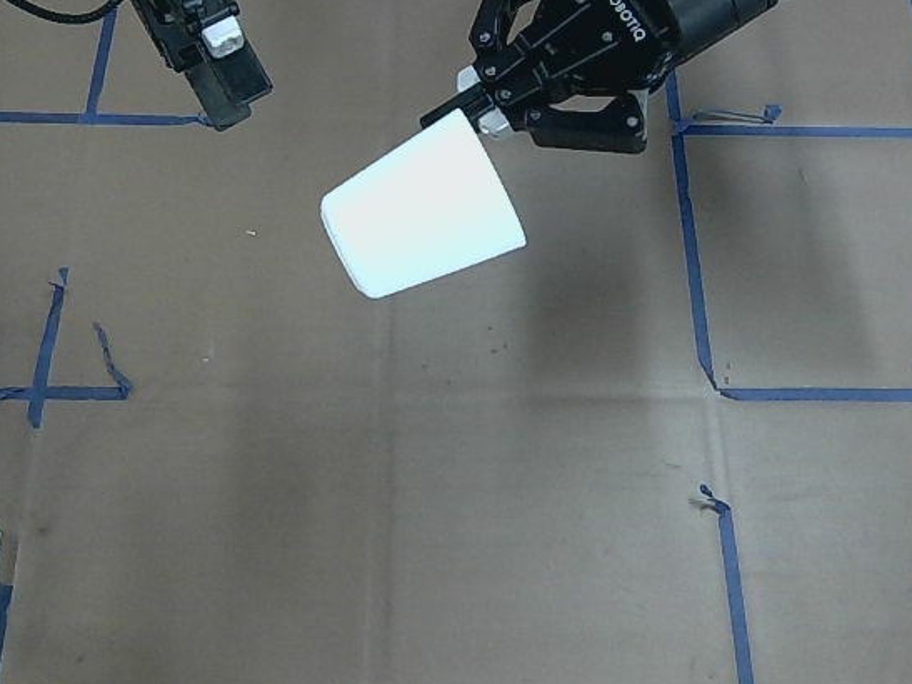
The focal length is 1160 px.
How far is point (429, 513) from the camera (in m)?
0.808
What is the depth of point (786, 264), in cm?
92.3
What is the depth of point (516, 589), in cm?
78.8
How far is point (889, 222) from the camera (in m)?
0.945
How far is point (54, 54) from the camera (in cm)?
99.2
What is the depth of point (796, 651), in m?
0.773
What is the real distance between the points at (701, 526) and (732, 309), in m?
0.175
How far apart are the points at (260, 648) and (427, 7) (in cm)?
55.2
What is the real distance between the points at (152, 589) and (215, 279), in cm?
23.3
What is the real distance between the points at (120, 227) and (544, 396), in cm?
35.5
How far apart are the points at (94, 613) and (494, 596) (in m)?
0.265
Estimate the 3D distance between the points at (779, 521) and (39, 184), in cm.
62.5
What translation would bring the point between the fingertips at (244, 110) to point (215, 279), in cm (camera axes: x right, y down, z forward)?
-8.1, 10.2, 29.1
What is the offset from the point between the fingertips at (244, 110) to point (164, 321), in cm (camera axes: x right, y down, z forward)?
-11.5, 13.2, 27.2
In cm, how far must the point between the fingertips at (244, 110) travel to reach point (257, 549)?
34.1
